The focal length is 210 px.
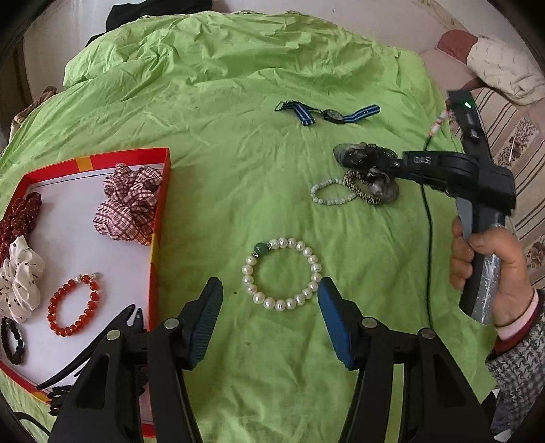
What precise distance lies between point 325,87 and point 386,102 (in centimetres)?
15.1

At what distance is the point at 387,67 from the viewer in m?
0.351

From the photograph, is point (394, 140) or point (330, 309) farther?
point (394, 140)

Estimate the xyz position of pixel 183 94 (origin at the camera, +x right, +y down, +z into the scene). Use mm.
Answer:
(-166, -253, 312)

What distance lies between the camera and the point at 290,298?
16.5 centimetres

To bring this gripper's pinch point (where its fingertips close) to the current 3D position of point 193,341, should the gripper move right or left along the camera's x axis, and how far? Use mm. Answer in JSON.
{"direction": "left", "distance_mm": 29}

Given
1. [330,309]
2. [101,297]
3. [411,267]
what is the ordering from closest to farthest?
[330,309]
[101,297]
[411,267]

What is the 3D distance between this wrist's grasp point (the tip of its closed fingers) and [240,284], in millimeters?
44

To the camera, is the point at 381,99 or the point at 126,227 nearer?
the point at 126,227

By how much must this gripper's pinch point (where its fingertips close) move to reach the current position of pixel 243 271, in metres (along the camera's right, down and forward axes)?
(-0.023, 0.001, 0.039)

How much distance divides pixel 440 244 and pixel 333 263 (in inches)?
7.34

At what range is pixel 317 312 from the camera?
16.2cm

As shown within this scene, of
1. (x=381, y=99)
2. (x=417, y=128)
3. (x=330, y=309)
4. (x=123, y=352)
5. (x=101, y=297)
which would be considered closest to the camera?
(x=123, y=352)

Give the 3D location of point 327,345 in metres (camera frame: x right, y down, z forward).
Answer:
(0.046, 0.095, 0.146)

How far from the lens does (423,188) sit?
28.5 cm

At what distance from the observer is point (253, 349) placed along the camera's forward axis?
0.138 m

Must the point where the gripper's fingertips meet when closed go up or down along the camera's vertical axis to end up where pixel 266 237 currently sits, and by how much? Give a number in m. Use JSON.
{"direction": "up", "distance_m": 0.027}

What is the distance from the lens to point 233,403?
0.356 feet

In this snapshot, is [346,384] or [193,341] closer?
[193,341]

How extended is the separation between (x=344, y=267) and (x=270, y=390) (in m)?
0.128

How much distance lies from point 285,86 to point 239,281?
38.6cm

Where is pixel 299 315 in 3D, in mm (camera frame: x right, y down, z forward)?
(23, 71, 159)

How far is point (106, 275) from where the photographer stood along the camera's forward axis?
0.442 feet

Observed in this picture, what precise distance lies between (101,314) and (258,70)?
0.478m

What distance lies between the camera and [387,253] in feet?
0.679

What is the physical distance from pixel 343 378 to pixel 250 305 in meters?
0.099

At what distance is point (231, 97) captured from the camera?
1.029 ft
